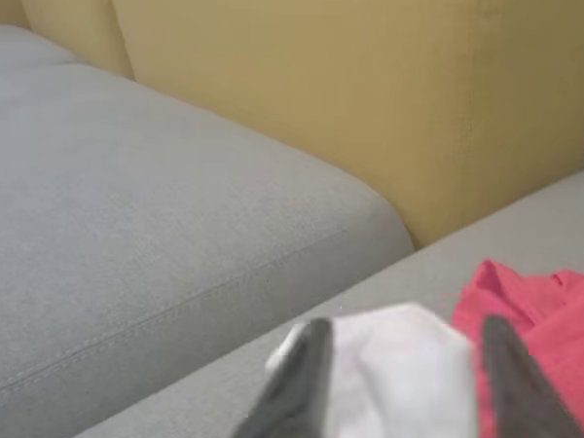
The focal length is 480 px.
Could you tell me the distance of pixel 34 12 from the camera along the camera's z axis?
6.946ft

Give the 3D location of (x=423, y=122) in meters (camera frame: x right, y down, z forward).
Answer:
(0.144, -0.107, 0.522)

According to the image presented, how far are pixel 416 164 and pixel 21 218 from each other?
0.39 meters

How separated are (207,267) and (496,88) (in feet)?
1.10

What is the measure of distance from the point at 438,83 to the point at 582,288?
1.079 ft

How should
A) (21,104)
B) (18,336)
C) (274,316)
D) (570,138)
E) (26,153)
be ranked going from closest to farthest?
(18,336) < (274,316) < (570,138) < (26,153) < (21,104)

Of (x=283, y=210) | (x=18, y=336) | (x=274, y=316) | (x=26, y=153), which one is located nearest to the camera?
(x=18, y=336)

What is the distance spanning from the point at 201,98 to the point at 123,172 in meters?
0.46

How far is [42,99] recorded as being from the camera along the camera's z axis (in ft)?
2.98

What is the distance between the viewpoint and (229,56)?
2.827 ft

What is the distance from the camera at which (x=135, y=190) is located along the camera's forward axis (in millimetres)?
540

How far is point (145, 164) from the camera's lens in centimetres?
59.8

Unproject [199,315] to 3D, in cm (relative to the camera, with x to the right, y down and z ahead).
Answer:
(-7.3, 7.9, 40.9)

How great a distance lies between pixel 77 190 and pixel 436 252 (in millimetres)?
373

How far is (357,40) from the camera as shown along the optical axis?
0.57 m

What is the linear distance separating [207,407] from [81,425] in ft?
0.47

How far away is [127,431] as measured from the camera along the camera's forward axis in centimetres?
26.3

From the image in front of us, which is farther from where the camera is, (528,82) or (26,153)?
(26,153)

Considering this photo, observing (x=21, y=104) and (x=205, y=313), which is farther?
(x=21, y=104)

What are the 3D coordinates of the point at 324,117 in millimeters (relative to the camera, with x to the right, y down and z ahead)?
(47, -135, 667)

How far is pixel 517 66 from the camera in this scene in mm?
478

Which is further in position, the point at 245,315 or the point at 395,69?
the point at 395,69

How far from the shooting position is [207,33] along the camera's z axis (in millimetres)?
916
